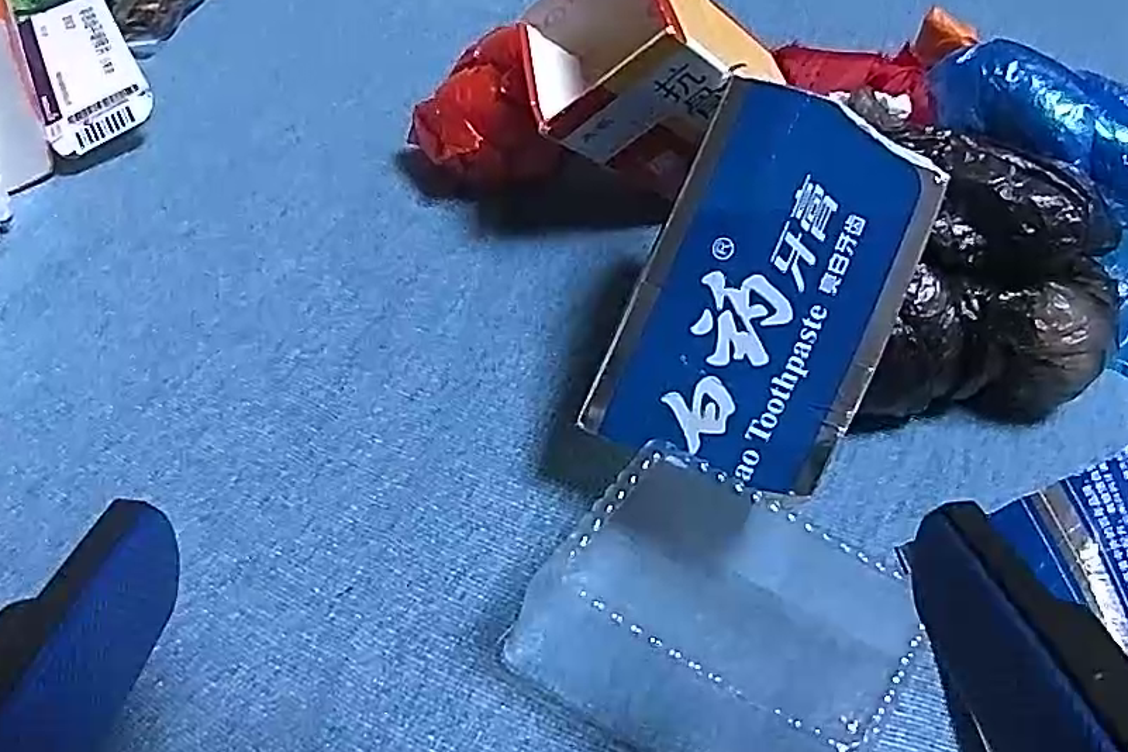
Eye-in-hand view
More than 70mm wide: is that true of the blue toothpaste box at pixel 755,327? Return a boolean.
false
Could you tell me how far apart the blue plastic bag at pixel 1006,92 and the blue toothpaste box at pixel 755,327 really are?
approx. 11.6cm
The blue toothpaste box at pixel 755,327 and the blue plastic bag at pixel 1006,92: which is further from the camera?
the blue plastic bag
